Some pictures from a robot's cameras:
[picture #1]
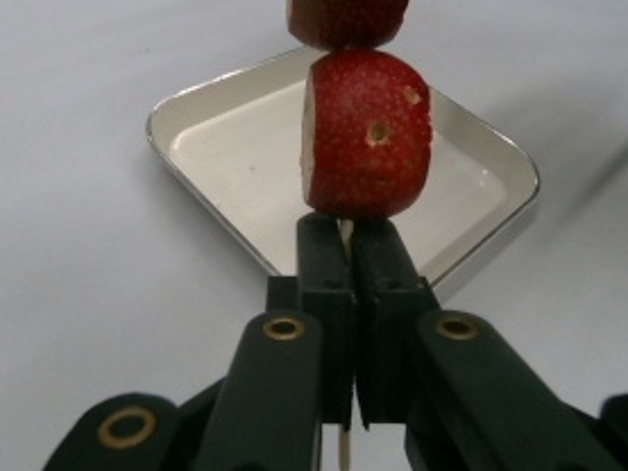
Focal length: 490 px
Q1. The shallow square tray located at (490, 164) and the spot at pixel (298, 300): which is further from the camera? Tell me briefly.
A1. The farther one is the shallow square tray located at (490, 164).

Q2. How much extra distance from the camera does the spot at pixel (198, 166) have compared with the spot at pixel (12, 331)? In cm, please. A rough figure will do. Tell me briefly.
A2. The spot at pixel (198, 166) is farther by 6 cm.

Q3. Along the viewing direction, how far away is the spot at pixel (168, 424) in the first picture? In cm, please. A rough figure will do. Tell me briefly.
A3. Close to 6 cm.

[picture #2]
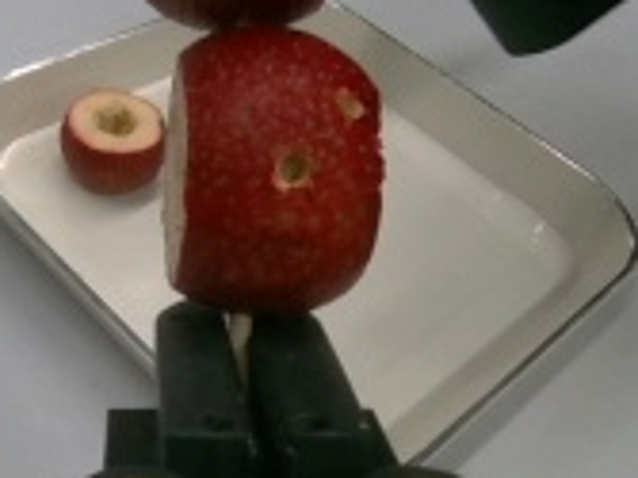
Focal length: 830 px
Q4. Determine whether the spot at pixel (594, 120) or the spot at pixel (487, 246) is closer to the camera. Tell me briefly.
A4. The spot at pixel (487, 246).

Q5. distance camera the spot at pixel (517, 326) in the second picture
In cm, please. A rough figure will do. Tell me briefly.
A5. 24 cm, roughly.

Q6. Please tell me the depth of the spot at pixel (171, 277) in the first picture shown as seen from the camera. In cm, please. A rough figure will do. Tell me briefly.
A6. I'd estimate 19 cm.

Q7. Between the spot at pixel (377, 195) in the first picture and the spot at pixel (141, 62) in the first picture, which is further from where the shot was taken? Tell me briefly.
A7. The farther one is the spot at pixel (141, 62) in the first picture.

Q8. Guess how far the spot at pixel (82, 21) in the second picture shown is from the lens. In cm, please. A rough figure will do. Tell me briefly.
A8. The camera is 28 cm from the spot at pixel (82, 21) in the second picture shown.

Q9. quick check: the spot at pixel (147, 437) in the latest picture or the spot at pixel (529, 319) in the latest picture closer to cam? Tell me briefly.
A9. The closer one is the spot at pixel (147, 437) in the latest picture.

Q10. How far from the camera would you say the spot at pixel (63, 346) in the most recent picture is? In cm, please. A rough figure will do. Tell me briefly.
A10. 19 cm.

